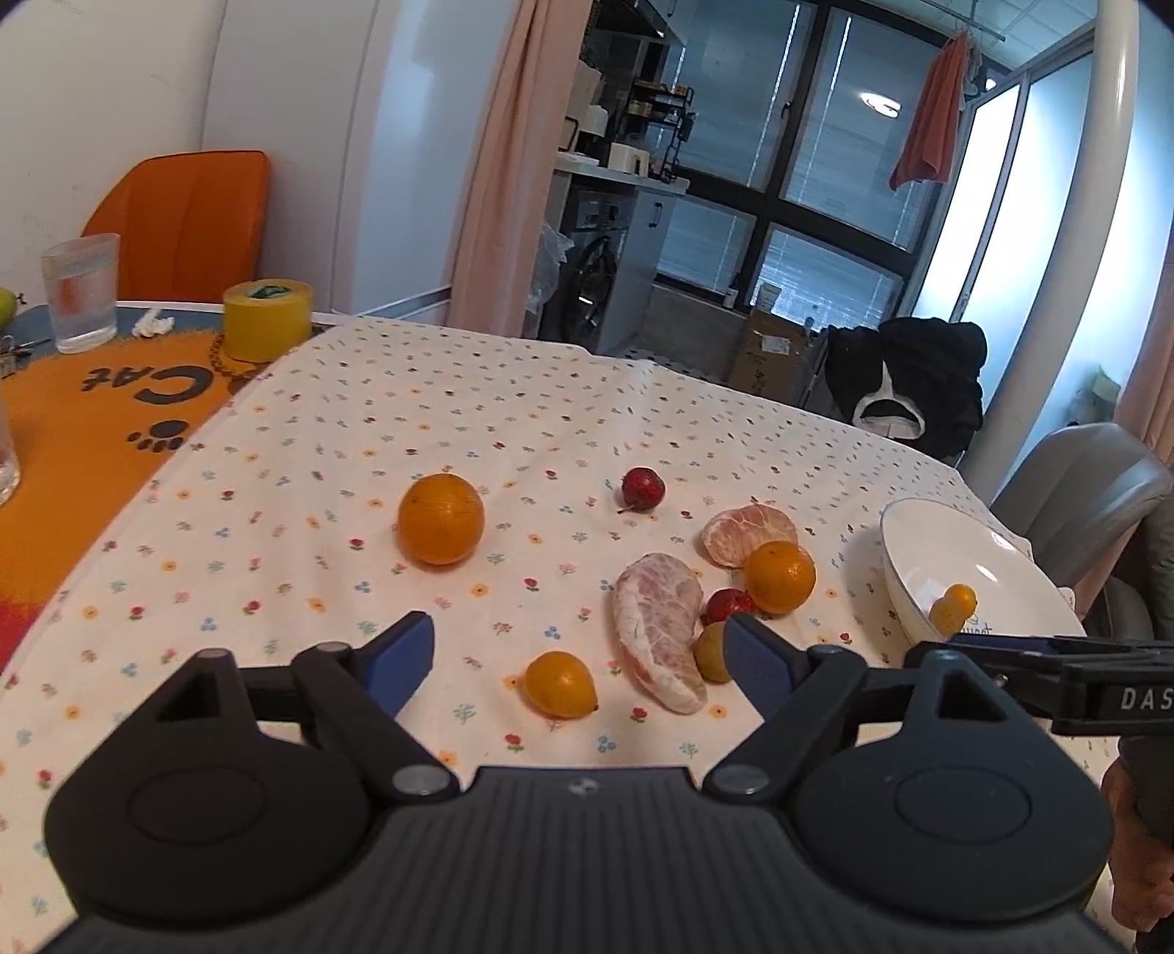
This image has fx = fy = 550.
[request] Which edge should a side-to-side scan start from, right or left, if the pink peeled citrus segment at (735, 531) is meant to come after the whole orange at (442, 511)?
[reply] Left.
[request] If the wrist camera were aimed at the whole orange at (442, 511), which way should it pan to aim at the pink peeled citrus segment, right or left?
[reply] Right.
